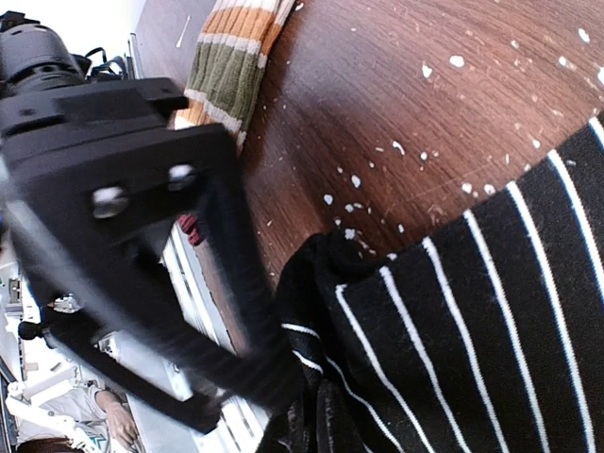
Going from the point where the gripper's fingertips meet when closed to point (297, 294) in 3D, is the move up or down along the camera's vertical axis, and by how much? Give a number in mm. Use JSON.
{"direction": "up", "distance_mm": 33}

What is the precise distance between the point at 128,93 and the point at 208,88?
0.081m

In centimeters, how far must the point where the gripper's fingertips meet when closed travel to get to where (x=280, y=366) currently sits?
2.7

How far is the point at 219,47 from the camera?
0.152 meters

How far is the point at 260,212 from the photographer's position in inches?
5.55

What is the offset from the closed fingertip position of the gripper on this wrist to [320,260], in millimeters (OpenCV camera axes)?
(3, -44, 7)

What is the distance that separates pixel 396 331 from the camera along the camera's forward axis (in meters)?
0.079

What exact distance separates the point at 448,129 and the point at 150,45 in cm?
40.8

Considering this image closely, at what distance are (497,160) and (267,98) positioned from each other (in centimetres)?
10.3

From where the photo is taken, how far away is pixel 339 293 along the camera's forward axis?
0.292ft

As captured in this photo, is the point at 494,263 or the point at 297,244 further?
the point at 297,244

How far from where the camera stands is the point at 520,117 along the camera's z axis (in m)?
0.062

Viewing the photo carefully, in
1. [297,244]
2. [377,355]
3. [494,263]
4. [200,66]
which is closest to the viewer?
[494,263]

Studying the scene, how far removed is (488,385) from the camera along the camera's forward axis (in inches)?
2.44

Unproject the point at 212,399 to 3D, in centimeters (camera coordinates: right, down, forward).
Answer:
(-3.8, 7.1, 11.3)

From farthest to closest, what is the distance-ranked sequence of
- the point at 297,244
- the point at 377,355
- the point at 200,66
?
the point at 200,66 > the point at 297,244 > the point at 377,355

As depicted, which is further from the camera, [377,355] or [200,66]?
[200,66]

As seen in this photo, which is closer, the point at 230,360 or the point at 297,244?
the point at 230,360

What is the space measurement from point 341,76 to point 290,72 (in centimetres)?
3.0

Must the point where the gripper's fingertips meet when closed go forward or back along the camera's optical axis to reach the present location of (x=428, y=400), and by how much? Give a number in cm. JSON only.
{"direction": "back", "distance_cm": 1.7}

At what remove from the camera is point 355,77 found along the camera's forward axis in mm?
100

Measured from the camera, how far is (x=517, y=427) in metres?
0.055

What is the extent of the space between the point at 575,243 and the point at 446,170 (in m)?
0.038

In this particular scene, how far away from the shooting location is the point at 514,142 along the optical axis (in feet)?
0.208

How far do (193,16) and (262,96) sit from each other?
0.160 metres

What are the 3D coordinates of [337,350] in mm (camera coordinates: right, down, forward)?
(9, 38, 91)

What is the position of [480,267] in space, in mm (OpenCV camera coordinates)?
(39, 10, 64)
